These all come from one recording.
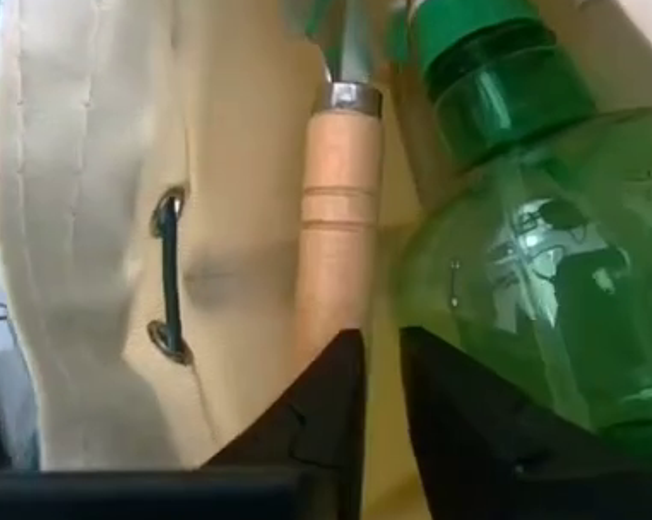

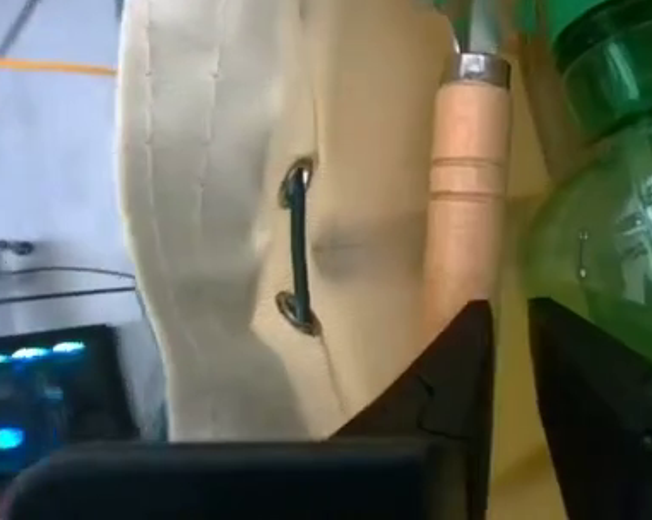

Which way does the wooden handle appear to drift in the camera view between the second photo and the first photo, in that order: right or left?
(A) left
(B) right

(A)

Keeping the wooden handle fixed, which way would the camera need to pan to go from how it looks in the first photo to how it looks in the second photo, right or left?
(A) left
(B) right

(A)

